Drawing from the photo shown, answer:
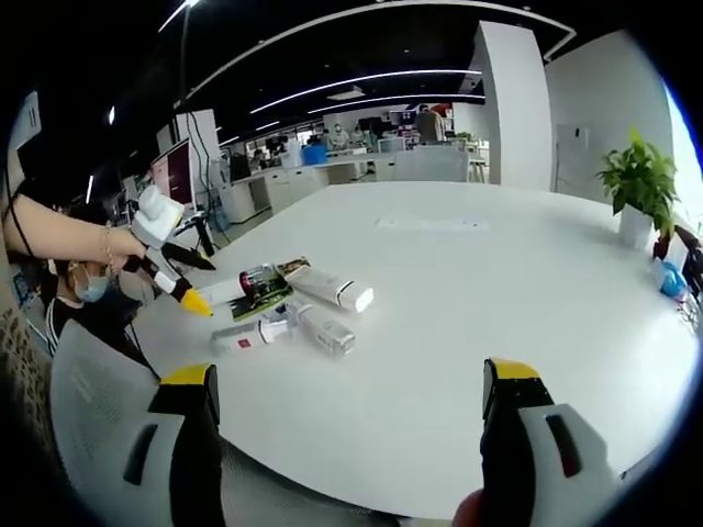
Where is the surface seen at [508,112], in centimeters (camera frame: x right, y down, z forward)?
(165.9, -157.5, 160.9)

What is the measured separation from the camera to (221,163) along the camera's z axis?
3120 millimetres

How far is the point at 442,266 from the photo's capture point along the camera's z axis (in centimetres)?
39.5

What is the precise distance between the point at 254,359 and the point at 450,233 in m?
0.478

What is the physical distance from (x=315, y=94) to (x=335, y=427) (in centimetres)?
585.3

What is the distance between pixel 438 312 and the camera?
0.982 ft

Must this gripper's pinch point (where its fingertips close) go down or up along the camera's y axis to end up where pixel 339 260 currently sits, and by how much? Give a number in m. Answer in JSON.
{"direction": "up", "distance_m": 0.059}

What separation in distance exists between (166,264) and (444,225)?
0.591 m

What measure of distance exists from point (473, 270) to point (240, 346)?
0.393 meters

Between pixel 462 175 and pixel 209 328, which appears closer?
pixel 209 328

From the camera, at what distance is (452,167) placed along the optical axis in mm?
1071

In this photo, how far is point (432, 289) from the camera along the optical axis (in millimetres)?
346

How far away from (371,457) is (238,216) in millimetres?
3841

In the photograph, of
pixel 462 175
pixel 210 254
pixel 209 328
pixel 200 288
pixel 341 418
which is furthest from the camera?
pixel 462 175

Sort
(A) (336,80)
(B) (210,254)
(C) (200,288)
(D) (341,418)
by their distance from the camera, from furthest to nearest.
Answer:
(A) (336,80) > (B) (210,254) > (C) (200,288) > (D) (341,418)

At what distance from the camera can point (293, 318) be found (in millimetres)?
319

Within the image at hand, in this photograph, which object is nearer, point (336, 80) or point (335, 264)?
point (335, 264)

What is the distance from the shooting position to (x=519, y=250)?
39.4cm

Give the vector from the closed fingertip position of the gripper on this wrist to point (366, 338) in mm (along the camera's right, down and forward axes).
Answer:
(9, 41, 154)

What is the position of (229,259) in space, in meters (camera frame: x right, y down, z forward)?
(-0.329, -0.007, 0.569)

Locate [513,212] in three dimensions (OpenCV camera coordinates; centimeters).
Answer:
(51.1, -15.6, 57.9)

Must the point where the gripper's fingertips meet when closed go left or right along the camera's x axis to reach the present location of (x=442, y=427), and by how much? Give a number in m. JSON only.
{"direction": "right", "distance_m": 0.074}

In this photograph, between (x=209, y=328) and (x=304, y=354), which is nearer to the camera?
(x=304, y=354)

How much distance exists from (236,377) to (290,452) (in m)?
0.127

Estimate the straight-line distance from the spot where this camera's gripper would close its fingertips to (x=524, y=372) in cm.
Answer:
8.7

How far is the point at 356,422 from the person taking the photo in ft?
0.603

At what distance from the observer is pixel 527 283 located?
30.6cm
